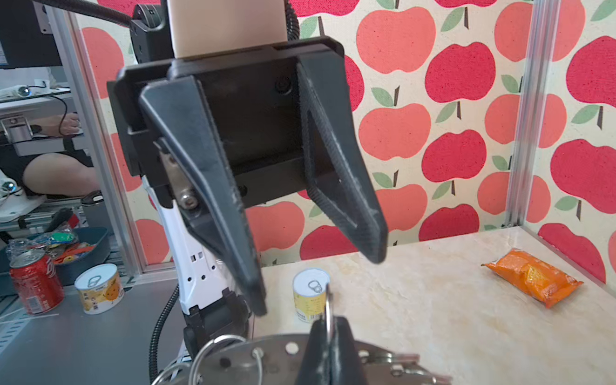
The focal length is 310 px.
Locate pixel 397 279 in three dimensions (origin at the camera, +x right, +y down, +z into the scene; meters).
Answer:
(0.203, 0.177, 0.708)

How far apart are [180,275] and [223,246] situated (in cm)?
40.6

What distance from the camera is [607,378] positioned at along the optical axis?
474 mm

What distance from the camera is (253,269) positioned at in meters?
0.09

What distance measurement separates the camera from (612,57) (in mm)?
553

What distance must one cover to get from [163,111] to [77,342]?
724 millimetres

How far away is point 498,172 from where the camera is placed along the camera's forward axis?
83.5 cm

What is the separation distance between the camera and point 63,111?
80.0 cm

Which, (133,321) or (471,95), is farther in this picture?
(471,95)

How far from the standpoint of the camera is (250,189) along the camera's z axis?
0.16m

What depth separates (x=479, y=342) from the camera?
552 mm

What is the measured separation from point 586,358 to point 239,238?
67.0cm

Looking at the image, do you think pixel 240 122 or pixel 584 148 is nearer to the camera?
pixel 240 122

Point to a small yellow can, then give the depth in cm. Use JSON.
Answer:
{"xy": [310, 294], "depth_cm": 61.3}

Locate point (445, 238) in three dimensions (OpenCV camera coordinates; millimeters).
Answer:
(364, 110, 819)

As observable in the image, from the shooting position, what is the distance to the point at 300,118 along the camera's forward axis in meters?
0.15

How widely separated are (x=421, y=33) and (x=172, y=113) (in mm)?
712

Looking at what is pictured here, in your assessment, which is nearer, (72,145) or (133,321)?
(133,321)
